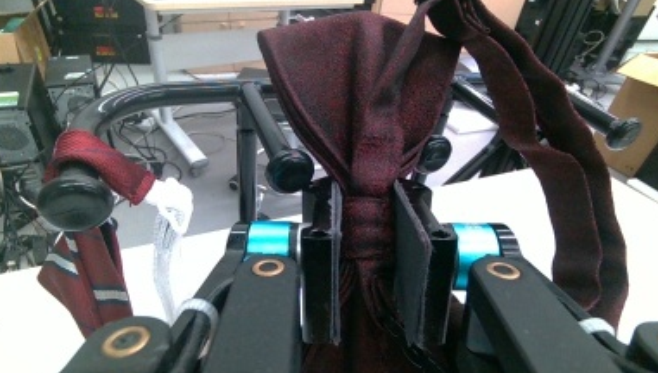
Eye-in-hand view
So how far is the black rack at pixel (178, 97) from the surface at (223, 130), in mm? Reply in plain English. The surface at (223, 130) lies at a distance from the black rack at pixel (178, 97) of about 1742 millimeters.
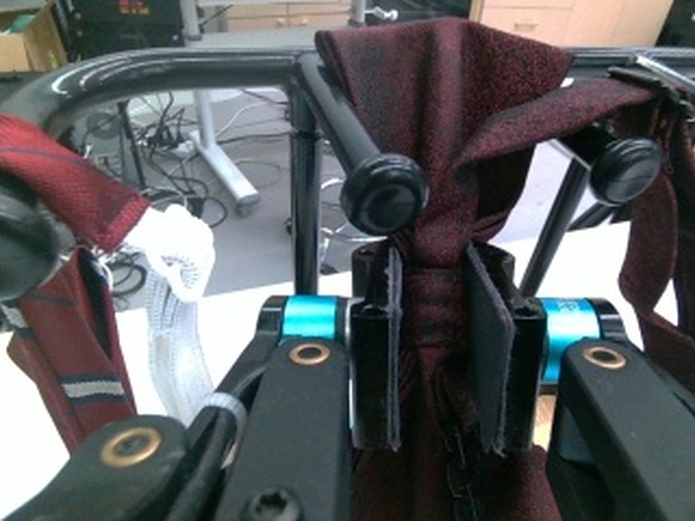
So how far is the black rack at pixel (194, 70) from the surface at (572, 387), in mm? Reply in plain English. The surface at (572, 387) lies at a distance from the black rack at pixel (194, 70) of about 88 millimeters.
